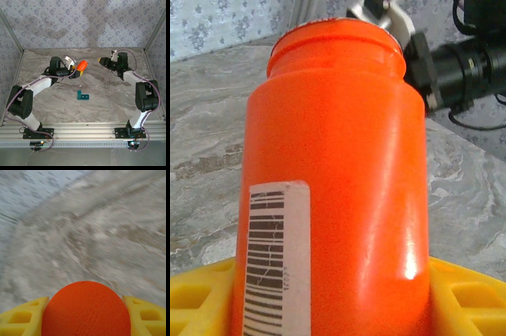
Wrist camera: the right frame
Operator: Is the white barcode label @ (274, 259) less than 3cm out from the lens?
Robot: no
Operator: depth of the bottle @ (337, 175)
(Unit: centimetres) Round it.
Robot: 6cm
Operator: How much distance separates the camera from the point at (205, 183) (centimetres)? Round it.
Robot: 32cm
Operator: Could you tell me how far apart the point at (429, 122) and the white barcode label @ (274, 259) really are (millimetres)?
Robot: 630mm
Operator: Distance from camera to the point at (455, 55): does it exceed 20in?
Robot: no
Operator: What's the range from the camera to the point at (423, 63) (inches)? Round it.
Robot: 8in
